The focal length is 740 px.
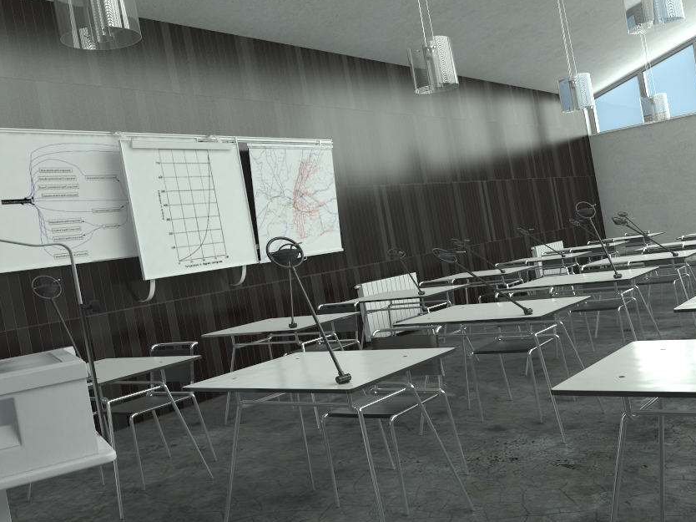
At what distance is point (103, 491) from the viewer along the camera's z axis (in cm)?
409

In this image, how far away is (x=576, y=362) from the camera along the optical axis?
18.2ft

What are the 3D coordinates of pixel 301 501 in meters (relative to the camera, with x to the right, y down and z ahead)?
(-0.21, 1.11, 3.43)

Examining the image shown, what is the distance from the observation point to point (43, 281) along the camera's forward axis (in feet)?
17.4

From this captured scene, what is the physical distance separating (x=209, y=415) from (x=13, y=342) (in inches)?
58.2

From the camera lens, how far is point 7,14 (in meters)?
5.37

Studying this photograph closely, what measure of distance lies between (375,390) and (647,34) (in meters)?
10.3

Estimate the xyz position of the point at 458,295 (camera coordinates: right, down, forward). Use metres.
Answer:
(1.43, 0.44, 9.55)

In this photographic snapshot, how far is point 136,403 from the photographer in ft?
14.0

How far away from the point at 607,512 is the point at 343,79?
6.34 metres

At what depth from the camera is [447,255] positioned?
154 inches

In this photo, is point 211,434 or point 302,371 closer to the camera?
point 302,371

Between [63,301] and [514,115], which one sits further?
[514,115]

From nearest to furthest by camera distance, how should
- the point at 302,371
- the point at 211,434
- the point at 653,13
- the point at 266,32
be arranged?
the point at 302,371, the point at 653,13, the point at 211,434, the point at 266,32

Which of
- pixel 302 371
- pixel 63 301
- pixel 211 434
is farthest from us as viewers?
pixel 63 301

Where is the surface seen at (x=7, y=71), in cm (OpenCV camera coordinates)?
(-241, -134, 530)

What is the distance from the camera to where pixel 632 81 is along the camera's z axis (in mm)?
13509

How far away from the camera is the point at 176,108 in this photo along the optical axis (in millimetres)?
6409

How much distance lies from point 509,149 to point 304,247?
16.8 ft

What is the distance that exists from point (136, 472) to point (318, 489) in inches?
53.9

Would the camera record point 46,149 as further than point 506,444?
Yes

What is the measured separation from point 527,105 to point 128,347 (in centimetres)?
834

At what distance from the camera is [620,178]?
44.6 ft
